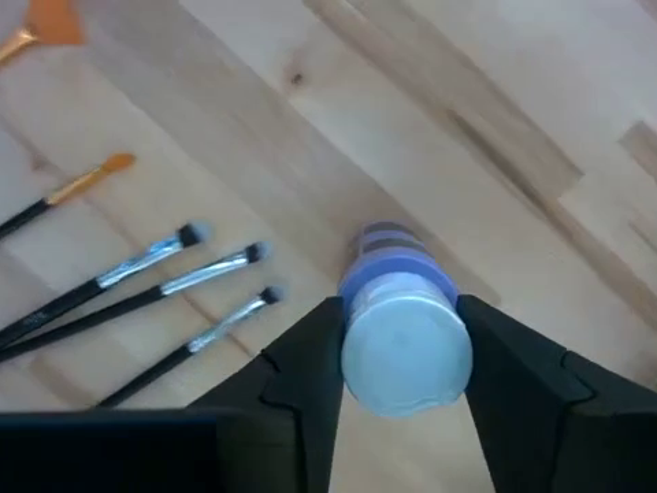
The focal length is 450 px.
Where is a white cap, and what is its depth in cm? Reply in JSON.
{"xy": [407, 349], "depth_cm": 8.8}
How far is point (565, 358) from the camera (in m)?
0.07
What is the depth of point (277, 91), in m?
0.18
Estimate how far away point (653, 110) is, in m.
0.17
